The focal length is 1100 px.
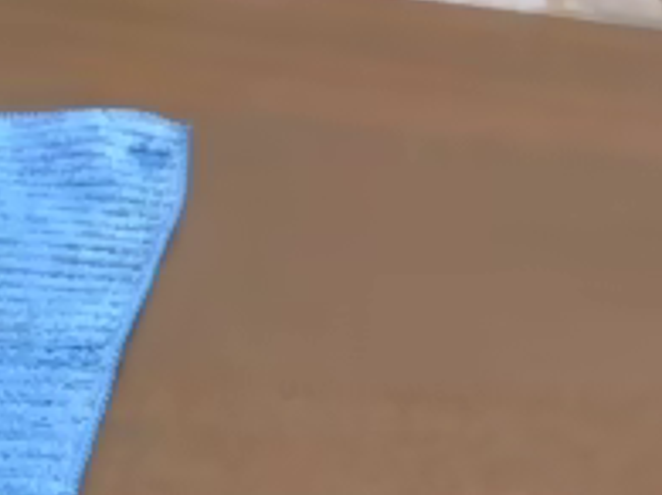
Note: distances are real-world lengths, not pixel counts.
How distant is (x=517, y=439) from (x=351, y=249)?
10.4cm

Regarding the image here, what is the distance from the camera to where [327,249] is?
1.364ft

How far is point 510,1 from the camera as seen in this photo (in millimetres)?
618

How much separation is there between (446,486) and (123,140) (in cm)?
19.8

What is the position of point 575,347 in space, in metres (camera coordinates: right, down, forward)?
(0.087, 0.035, 0.385)

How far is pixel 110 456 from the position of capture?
328 mm

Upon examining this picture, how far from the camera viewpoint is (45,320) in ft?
1.203

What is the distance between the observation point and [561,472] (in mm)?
337

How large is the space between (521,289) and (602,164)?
11.0 cm

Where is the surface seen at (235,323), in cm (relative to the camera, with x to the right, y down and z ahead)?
(-3.0, 2.4, 37.9)

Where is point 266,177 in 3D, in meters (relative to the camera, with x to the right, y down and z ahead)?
(-0.024, -0.029, 0.450)

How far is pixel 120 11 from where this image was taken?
0.559m

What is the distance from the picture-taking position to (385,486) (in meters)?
0.328

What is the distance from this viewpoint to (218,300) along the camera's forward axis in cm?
38.8

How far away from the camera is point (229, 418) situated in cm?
34.4

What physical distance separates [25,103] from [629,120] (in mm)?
278
